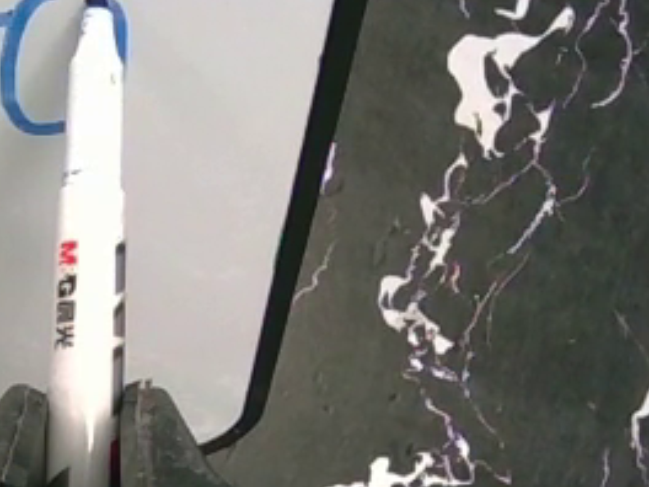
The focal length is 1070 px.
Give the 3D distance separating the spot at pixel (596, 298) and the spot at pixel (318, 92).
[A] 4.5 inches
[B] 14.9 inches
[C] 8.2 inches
C

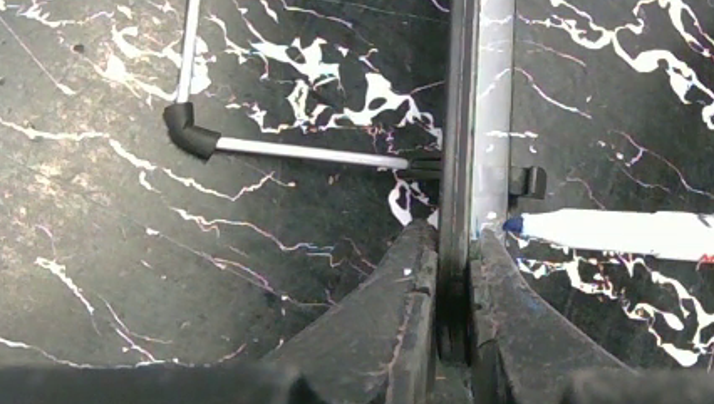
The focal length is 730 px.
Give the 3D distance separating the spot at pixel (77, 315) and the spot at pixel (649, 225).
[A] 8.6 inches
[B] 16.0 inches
A

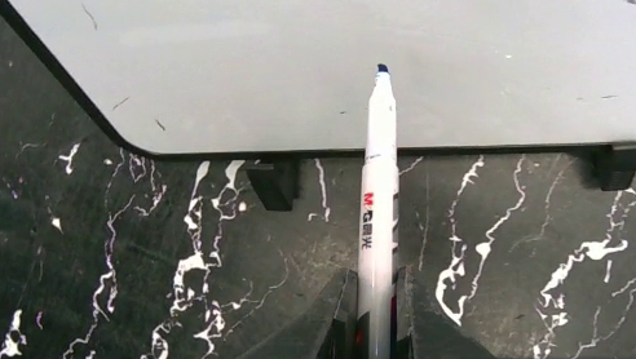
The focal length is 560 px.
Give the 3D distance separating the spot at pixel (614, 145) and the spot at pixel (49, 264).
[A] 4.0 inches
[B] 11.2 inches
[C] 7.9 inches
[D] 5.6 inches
B

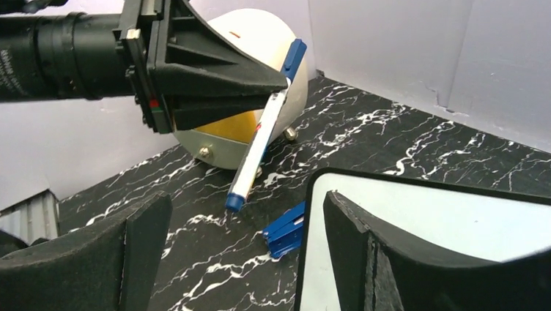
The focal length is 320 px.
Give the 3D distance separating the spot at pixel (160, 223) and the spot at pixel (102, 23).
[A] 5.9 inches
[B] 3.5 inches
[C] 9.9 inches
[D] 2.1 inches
A

